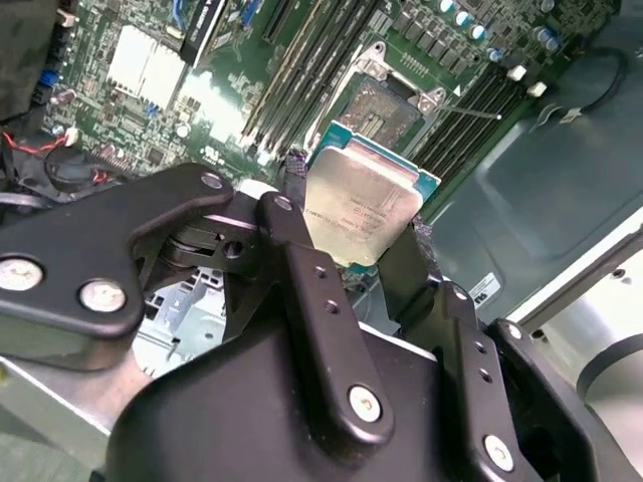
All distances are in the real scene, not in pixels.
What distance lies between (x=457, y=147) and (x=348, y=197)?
20.2 centimetres

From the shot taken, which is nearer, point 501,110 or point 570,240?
point 570,240

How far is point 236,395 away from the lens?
60 millimetres

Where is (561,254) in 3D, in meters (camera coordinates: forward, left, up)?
(0.209, -0.127, -0.008)

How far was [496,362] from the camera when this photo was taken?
0.299ft

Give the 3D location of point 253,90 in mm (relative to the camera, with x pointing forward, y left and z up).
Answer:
(291, 48, 109)

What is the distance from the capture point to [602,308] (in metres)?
0.348

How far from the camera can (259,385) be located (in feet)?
0.209

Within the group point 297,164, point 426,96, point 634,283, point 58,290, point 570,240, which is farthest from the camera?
point 634,283

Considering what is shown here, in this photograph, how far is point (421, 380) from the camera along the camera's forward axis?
84mm

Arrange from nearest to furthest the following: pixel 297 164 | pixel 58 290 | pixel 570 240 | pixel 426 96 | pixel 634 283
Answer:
pixel 58 290 → pixel 297 164 → pixel 570 240 → pixel 426 96 → pixel 634 283

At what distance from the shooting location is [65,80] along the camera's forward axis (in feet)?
0.948

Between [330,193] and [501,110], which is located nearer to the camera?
[330,193]

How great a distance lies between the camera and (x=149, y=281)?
0.094 m

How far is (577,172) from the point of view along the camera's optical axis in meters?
0.231

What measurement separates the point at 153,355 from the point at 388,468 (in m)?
0.311

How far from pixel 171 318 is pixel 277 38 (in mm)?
230

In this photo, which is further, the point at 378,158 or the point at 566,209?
the point at 566,209

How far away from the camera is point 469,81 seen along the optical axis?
0.286 m

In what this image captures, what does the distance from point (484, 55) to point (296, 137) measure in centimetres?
14.5

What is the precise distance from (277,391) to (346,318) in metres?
0.020

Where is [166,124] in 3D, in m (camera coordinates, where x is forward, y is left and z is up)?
(0.305, 0.118, 0.089)
